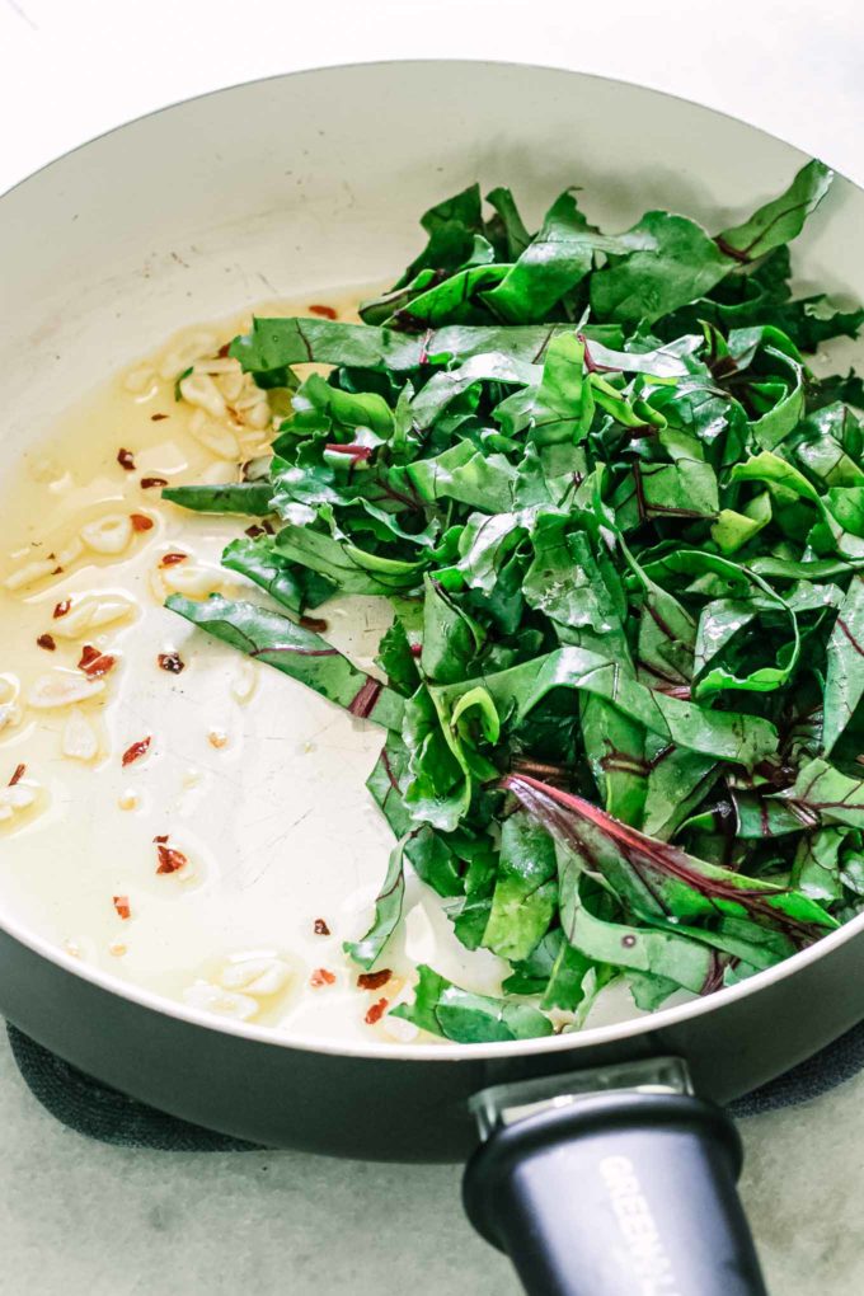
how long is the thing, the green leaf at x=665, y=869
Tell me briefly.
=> Measured end to end, the green leaf at x=665, y=869 is approximately 8.0 centimeters.
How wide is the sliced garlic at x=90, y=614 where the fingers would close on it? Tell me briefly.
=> The real width of the sliced garlic at x=90, y=614 is roughly 0.8 centimeters.
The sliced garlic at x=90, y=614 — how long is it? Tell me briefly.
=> A ruler laid along the sliced garlic at x=90, y=614 would read about 2.2 centimeters.
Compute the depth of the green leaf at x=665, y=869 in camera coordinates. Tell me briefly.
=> The green leaf at x=665, y=869 sits 52.2 centimeters from the camera.
